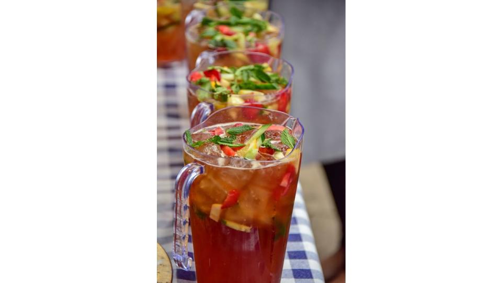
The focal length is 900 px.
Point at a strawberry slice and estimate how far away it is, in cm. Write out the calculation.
Location: (285, 183)
Endpoints: (275, 200), (294, 165)
Apparent size = √((294 − 275)² + (200 − 165)²) = 40 px
True size ≈ 4.1 cm
Depth = focal length × true size / apparent size = 900 × 4.1 / 40 = 92.2 cm
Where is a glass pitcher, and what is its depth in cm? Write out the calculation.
Location: (238, 100)
Endpoints: (187, 90), (292, 78)
Apparent size = √((292 − 187)² + (90 − 78)²) = 106 px
True size ≈ 13.6 cm
Depth = focal length × true size / apparent size = 900 × 13.6 / 106 = 115.5 cm
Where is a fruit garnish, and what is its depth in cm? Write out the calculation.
Location: (253, 143)
Endpoints: (244, 157), (267, 123)
Apparent size = √((267 − 244)² + (157 − 123)²) = 41 px
True size ≈ 4.3 cm
Depth = focal length × true size / apparent size = 900 × 4.3 / 41 = 94.4 cm
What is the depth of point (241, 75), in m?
1.169
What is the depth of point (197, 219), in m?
0.969
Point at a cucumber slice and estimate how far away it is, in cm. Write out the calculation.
Location: (236, 226)
Endpoints: (221, 221), (250, 230)
Apparent size = √((250 − 221)² + (230 − 221)²) = 30 px
True size ≈ 3.2 cm
Depth = focal length × true size / apparent size = 900 × 3.2 / 30 = 96.0 cm
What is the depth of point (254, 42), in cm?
133.6
